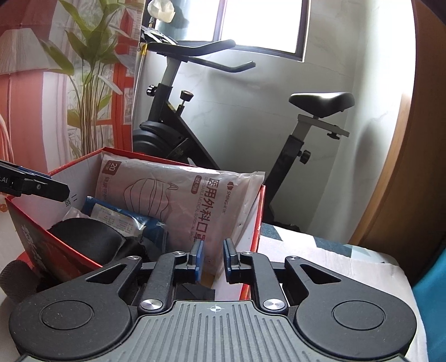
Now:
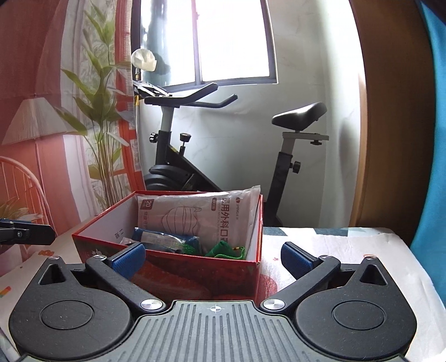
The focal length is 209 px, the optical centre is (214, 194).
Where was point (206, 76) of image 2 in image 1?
[225, 37]
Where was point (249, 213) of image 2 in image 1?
[241, 207]
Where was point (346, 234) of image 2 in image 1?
[349, 255]
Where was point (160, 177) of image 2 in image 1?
[150, 135]
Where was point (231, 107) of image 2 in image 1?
[246, 75]
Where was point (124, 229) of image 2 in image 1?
[79, 195]
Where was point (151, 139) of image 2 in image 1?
[148, 92]
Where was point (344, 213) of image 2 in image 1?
[346, 222]
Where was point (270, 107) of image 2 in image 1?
[289, 85]
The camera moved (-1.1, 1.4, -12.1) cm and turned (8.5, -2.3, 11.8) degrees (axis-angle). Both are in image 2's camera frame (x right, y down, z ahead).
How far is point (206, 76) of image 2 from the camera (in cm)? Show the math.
Same point in image 1: (225, 37)
Lens distortion: too large to triangulate
Estimated depth ≈ 122.3 cm
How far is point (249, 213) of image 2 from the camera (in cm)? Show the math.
Same point in image 1: (241, 207)
Lens distortion: small
Without the rotation = (241, 207) rotated by (-8.5, 2.3, -11.8) degrees = (255, 232)
Parallax in y = 232 - 213 = 19 px
Pixels from centre = 232 - 194 = 38 px
Depth = (focal length * move down - pixels from centre * move ahead) / parallax = (209 * 1.4 - 38 * (-12.1)) / 19 = (292.6 - (-459.8)) / 19 = 752.4 / 19 = 39.6 cm
